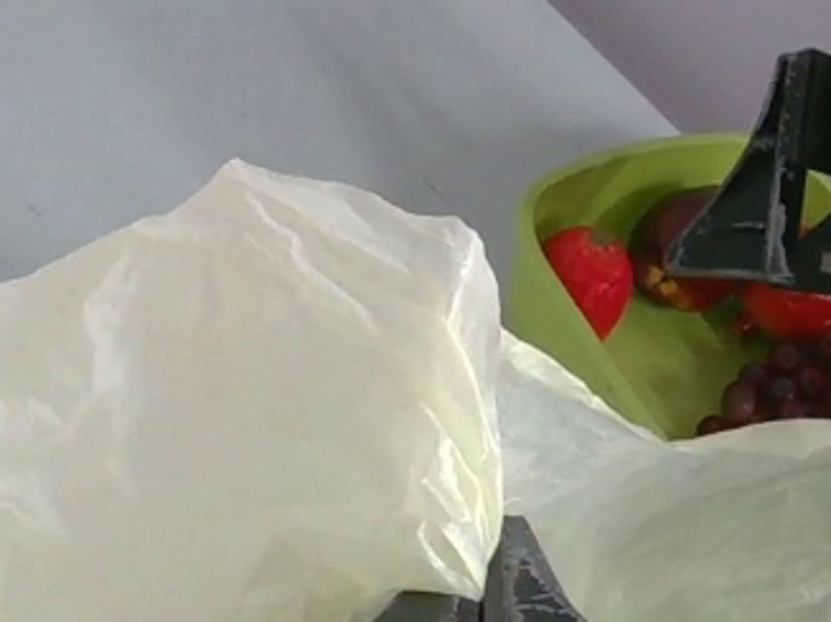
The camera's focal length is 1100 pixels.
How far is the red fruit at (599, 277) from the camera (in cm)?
63.3
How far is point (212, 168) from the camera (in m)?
0.625
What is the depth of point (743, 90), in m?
0.878
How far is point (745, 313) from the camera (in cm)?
71.1
